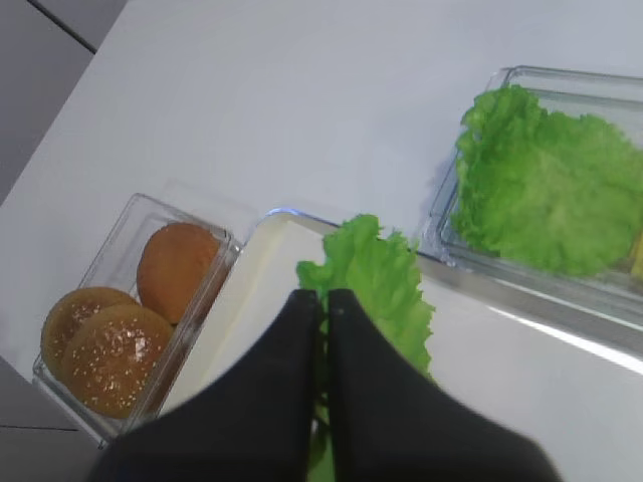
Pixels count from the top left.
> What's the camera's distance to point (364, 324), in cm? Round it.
Close to 10 centimeters.
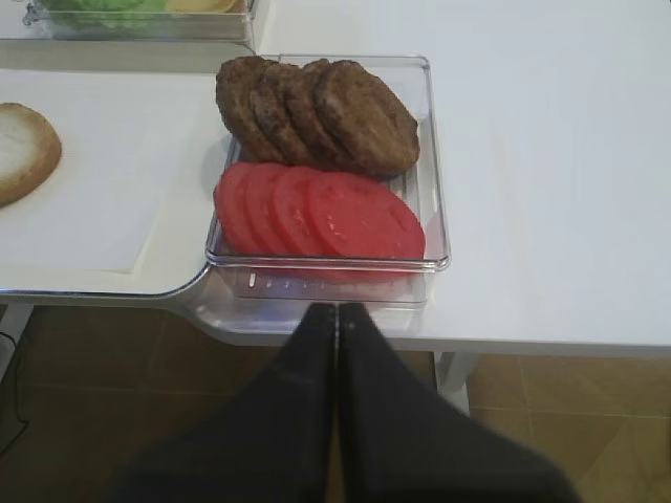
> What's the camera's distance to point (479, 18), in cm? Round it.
Close to 51 centimeters.
